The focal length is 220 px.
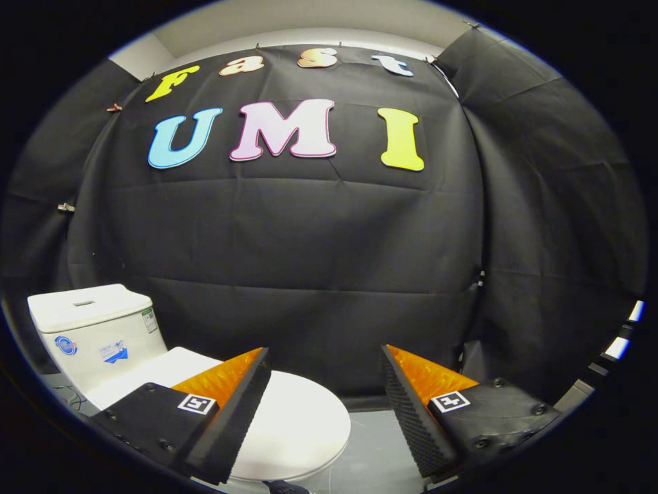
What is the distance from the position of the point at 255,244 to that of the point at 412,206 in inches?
21.16

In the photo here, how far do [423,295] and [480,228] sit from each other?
0.387 meters

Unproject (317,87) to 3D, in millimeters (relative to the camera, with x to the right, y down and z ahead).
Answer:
(-45, -768, 710)

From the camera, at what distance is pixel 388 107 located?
2.387 ft

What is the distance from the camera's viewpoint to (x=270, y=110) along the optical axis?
2.266ft

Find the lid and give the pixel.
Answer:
[301,425]

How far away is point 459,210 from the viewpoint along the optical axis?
736 mm

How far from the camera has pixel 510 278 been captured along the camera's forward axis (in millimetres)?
610

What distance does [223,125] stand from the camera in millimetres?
674

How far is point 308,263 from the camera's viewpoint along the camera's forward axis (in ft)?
2.249

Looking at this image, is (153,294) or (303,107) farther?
(303,107)

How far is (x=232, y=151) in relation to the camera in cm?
67.6

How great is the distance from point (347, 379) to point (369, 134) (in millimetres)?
1023

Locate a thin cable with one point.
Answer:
[66,394]

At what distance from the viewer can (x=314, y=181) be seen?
697 mm

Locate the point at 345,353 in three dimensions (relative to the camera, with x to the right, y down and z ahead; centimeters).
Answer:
(5.5, 41.2, 68.0)

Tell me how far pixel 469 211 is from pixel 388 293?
1.593ft
